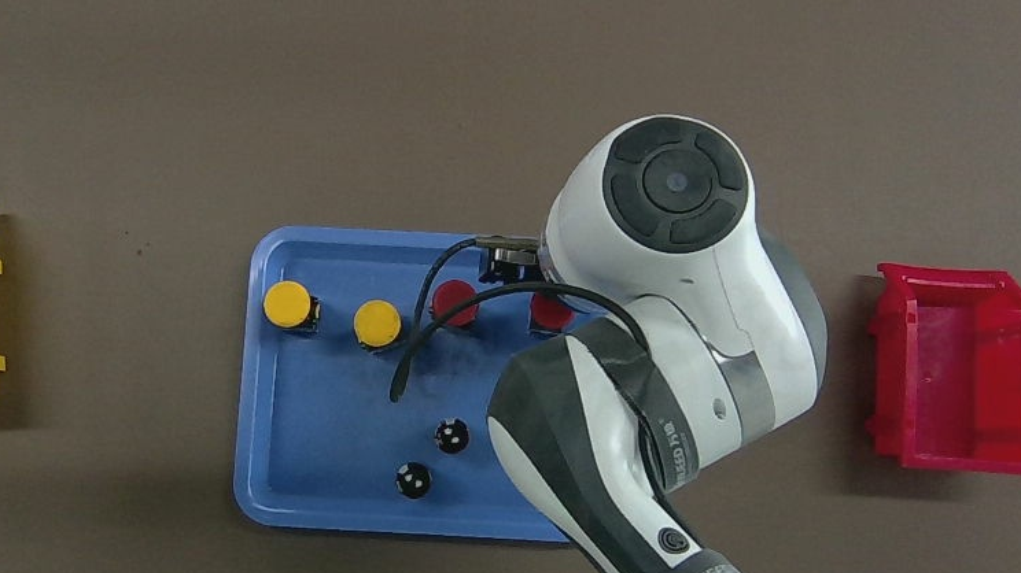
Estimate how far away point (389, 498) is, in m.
0.83
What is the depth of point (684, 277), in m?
0.45
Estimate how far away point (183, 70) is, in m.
0.89
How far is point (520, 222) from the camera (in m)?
0.85
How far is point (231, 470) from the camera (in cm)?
83.1
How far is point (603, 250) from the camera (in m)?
0.47
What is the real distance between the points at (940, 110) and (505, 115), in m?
0.41
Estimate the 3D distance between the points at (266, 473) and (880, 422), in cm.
53.8
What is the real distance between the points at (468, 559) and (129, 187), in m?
0.46
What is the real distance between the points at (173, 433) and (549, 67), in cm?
48.5
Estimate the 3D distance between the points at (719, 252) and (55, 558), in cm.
66.1
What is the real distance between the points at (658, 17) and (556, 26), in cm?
9.7
